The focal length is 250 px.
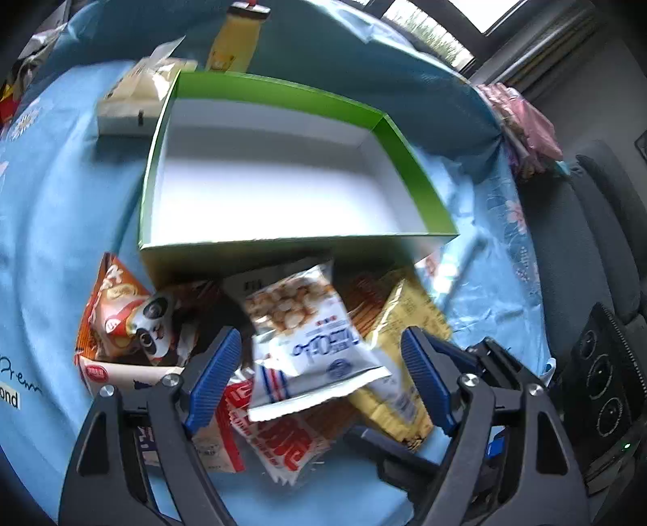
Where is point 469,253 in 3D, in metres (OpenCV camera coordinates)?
(0.229, -0.017, 0.346)

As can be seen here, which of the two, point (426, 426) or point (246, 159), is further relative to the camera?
point (246, 159)

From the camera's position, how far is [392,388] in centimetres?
14.8

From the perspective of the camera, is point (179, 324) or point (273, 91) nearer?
point (179, 324)

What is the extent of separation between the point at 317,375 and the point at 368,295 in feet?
0.302

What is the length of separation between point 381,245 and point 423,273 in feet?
0.418

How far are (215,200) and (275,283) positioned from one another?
107 mm

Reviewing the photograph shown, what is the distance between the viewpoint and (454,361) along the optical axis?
0.135 meters

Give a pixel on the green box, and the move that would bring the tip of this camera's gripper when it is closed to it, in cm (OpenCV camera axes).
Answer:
(409, 162), offset (10.3, -16.0, 14.2)

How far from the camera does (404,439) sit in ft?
0.475

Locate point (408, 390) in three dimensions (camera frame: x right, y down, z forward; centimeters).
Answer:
(6.0, 9.1, 15.5)

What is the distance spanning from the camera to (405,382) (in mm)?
156

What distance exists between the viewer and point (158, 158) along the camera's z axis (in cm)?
13.9

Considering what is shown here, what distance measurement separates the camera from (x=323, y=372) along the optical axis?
0.383 feet

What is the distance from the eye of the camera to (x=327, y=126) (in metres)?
0.290

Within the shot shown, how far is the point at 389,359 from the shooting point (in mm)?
153

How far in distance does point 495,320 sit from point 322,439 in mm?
354

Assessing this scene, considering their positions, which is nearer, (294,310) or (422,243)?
(294,310)

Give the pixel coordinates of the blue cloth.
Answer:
(61, 227)
